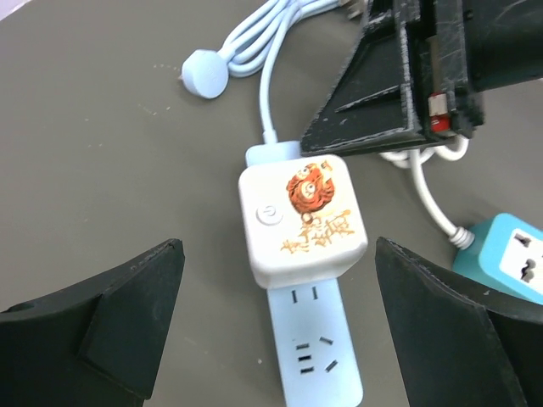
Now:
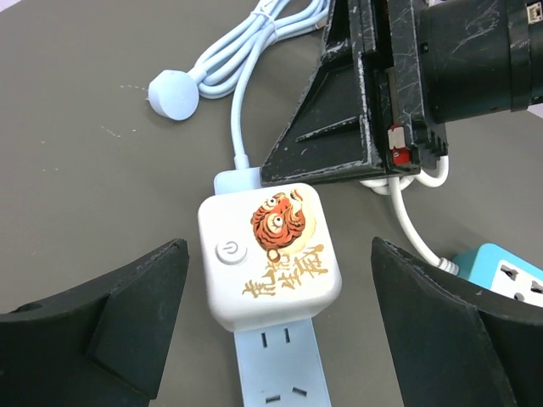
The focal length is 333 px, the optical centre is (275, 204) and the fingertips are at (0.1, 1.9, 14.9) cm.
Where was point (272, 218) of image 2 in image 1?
[305, 185]
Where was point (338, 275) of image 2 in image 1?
[364, 236]
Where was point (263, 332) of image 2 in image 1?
[293, 289]
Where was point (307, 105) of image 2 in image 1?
[347, 76]
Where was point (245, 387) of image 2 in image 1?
[278, 335]
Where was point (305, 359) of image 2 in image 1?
[331, 313]
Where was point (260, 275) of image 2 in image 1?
[296, 235]
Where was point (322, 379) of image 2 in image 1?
[346, 330]
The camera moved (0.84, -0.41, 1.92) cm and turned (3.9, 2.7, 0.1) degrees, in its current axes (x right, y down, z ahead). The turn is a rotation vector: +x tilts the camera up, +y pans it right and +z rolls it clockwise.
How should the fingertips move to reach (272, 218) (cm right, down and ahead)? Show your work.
Match in image 1: (305, 185)
Lens distortion: small
With the camera's turn undone = (305, 185) rotated by (-3.9, -2.7, -0.1) degrees = (289, 208)
Parallax in x = 289 − 272 = 17 px
Pixels from centre = 289 − 275 = 14 px
Depth = (focal length × move right − pixels from centre × move ahead) / parallax = (333 × 0.84 − 14 × 1.92) / 17 = (279.72 − 26.88) / 17 = 252.84 / 17 = 14.9 cm
Right of the camera = (x − centre x) × depth / focal length = (272 − 275) × 14.9 / 333 = -0.1 cm
Down from the camera = (y − centre y) × depth / focal length = (218 − 204) × 14.9 / 333 = 0.6 cm
From the fingertips = (right, down, depth) − fingertips = (-0.1, 0.6, 14.9) − (0.1, 1.9, 14.9) = (-0.2, -1.3, 0.0) cm
Between the fingers? maybe
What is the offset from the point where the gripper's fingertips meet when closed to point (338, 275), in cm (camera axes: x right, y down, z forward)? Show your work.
Match in image 1: (364, 236)
Lens distortion: small
With the camera's turn undone = (364, 236) rotated by (-3.9, -2.7, -0.1) degrees = (348, 258)
Parallax in y = 258 − 275 = -17 px
Pixels from centre = 258 − 204 = 54 px
Depth = (focal length × move down − pixels from centre × move ahead) / parallax = (333 × (-0.41) − 54 × 1.92) / (-17) = (-136.53 − 103.68) / (-17) = -240.21 / (-17) = 14.1 cm
Right of the camera = (x − centre x) × depth / focal length = (338 − 275) × 14.1 / 333 = 2.7 cm
Down from the camera = (y − centre y) × depth / focal length = (275 − 204) × 14.1 / 333 = 3.0 cm
From the fingertips = (right, down, depth) − fingertips = (2.7, 3.0, 14.1) − (0.1, 1.9, 14.9) = (2.6, 1.1, -0.8) cm
Between the fingers? maybe
